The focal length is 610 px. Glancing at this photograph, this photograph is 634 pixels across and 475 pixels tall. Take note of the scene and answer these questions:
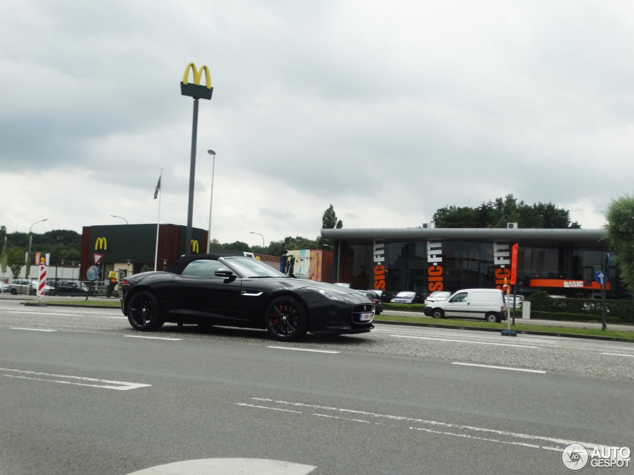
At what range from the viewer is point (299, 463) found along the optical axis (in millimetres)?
3916

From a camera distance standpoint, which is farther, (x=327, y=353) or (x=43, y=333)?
(x=43, y=333)

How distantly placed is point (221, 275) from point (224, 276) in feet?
0.25

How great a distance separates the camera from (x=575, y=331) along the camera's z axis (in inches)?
854

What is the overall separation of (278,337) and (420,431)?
5730mm

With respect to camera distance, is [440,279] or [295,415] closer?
[295,415]

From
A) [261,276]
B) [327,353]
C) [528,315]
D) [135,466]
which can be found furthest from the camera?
[528,315]

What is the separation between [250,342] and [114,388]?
4159 millimetres

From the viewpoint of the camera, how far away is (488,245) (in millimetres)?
55031

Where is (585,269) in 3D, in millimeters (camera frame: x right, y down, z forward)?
(22933, 2769, 52469)

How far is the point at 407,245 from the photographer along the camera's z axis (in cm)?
5762

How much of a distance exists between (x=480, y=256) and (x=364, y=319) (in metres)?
47.0

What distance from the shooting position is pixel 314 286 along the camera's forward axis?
33.9 feet

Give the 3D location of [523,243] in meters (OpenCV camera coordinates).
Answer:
(18.23, 0.55, 54.19)

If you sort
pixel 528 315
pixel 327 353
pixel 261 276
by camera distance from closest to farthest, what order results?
1. pixel 327 353
2. pixel 261 276
3. pixel 528 315

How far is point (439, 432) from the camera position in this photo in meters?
4.76

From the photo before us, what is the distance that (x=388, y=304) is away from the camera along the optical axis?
42719 millimetres

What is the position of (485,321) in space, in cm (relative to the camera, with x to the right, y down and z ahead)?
(827, 413, 3023)

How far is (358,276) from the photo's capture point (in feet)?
199

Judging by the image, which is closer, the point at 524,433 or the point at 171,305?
the point at 524,433

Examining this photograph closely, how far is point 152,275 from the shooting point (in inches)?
465

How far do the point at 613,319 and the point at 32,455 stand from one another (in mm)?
39756

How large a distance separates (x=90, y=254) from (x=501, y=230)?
3715cm
